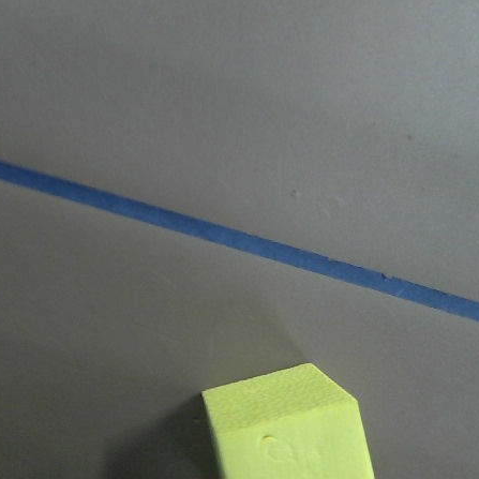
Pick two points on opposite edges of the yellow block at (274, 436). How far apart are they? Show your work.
Physical size ~ 6.0 cm
Edge pixels: (217, 450), (359, 416)
Apparent size = sqrt((359 - 217)**2 + (450 - 416)**2) = 146 px
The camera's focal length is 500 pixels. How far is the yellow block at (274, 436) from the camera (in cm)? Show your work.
Depth = focal length * physical size / apparent size = 500 * 6.0 / 146 = 20.5 cm
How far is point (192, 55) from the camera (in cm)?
26.6
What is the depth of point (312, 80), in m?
0.270
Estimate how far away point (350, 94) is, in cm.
27.0
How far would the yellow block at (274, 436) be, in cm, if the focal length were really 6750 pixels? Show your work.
Depth = focal length * physical size / apparent size = 6750 * 6.0 / 146 = 277.4 cm
